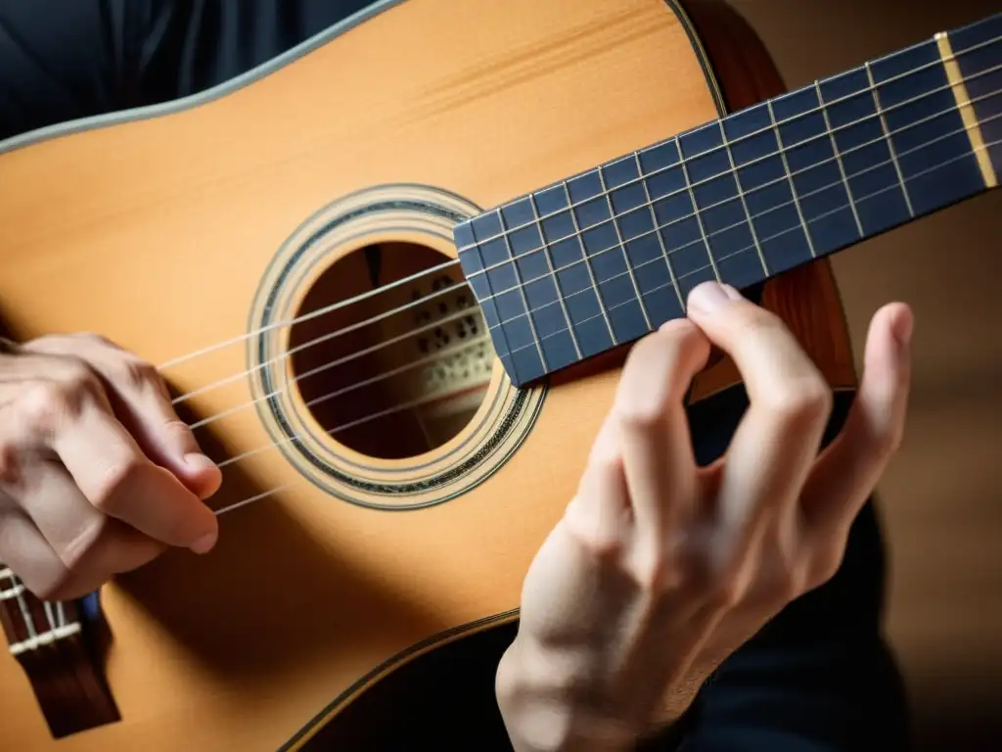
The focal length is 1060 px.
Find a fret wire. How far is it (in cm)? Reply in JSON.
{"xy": [588, 264], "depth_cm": 35.1}
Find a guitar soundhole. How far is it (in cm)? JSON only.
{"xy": [390, 351], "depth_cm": 46.8}
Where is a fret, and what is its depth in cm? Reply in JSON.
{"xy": [539, 284], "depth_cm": 35.7}
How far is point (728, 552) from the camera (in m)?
0.30
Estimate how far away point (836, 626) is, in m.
0.39
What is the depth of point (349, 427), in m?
0.46
